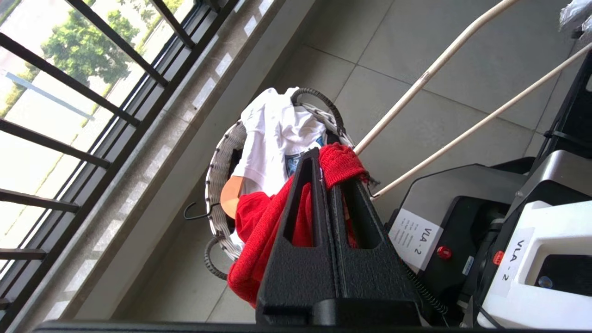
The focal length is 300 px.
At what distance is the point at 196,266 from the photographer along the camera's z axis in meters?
0.988

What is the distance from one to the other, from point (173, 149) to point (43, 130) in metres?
0.272

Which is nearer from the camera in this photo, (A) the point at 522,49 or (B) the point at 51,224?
(B) the point at 51,224

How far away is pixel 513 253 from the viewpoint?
41.4 centimetres

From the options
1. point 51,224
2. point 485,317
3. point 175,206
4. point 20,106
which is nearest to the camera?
point 485,317

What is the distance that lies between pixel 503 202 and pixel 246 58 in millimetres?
762

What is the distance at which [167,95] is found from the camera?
807 mm

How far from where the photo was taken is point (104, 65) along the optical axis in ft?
2.219

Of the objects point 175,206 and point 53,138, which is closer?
point 53,138

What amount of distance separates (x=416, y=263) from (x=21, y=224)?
2.985 feet

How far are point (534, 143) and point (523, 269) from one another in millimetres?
702

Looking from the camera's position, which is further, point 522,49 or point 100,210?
point 522,49

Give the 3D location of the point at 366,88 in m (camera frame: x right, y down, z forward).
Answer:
(0.246, -0.290, 1.052)

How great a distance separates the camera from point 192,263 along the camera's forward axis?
3.258 ft

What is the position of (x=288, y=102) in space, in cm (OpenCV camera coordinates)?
(-1.6, -15.2, 66.6)

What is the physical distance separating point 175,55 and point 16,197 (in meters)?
0.489

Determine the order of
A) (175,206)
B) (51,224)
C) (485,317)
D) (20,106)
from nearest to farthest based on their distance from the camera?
1. (485,317)
2. (20,106)
3. (51,224)
4. (175,206)

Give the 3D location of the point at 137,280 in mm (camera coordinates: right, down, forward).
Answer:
(-502, 348, 944)

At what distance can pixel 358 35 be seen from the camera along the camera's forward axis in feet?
3.667

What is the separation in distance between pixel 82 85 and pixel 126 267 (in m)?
0.517

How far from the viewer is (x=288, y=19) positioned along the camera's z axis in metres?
1.014

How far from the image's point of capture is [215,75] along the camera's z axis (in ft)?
2.789

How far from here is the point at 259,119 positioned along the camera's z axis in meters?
0.683
